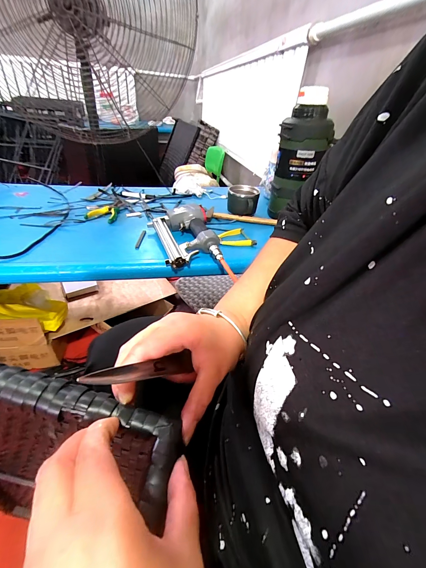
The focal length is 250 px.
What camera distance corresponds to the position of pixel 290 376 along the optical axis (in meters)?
0.167

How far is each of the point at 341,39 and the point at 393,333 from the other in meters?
1.069

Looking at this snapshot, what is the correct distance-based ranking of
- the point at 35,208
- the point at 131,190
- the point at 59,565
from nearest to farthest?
the point at 59,565
the point at 35,208
the point at 131,190

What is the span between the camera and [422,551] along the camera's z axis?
102 millimetres

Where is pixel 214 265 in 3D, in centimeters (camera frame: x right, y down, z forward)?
(0.3, -4.8, 59.7)

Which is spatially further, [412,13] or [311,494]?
[412,13]

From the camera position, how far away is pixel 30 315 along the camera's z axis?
779mm

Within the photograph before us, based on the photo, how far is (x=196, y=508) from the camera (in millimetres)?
150

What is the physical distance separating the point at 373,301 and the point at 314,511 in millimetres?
120

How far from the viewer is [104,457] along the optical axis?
0.138 m

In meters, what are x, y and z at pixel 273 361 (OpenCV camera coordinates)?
(0.043, 0.056, 0.182)

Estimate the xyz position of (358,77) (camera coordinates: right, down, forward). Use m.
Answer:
(0.424, -0.609, 0.703)

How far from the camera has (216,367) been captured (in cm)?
22.7

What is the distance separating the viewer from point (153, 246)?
25.23 inches

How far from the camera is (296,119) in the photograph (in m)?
0.675

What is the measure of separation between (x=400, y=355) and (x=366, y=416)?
0.037m

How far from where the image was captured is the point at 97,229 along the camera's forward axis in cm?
70.1

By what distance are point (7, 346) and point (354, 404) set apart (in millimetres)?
991

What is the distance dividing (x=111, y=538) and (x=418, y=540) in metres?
0.123

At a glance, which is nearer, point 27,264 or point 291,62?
point 27,264

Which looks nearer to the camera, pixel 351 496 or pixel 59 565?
pixel 59 565

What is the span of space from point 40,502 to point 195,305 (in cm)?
91.0

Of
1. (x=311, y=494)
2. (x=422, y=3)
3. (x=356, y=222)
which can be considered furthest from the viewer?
(x=422, y=3)
